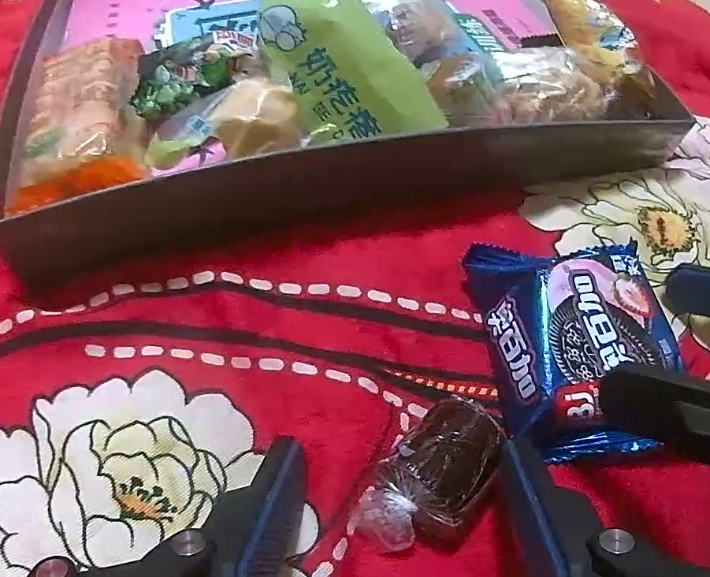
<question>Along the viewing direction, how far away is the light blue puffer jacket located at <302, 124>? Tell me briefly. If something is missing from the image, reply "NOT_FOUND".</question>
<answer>NOT_FOUND</answer>
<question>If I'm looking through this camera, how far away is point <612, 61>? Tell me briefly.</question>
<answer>Maybe 19.0cm.</answer>
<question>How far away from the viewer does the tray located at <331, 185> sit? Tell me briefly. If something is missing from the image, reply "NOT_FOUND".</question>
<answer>About 15.2cm.</answer>
